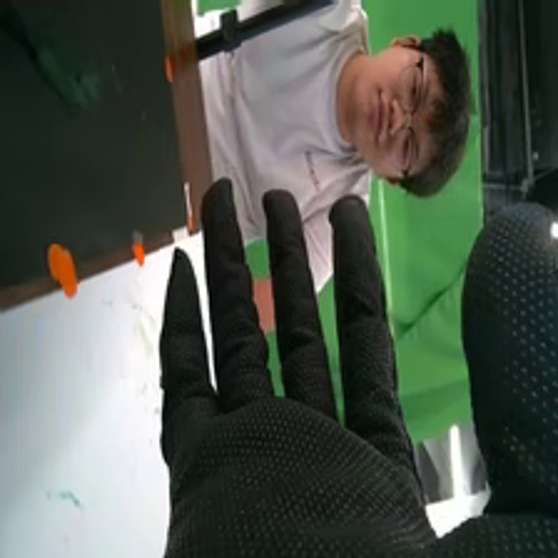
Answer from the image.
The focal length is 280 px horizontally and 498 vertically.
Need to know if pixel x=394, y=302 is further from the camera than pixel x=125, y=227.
yep
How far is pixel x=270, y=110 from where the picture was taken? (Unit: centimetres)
68.2 centimeters, roughly.
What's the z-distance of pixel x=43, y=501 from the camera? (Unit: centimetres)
The depth is 15.4 centimeters.
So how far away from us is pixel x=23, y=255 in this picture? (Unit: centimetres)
Depth: 15.6 centimeters.
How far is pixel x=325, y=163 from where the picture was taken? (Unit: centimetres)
Approximately 70.7 centimeters.
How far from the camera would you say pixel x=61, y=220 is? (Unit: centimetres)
18.1 centimeters or so.
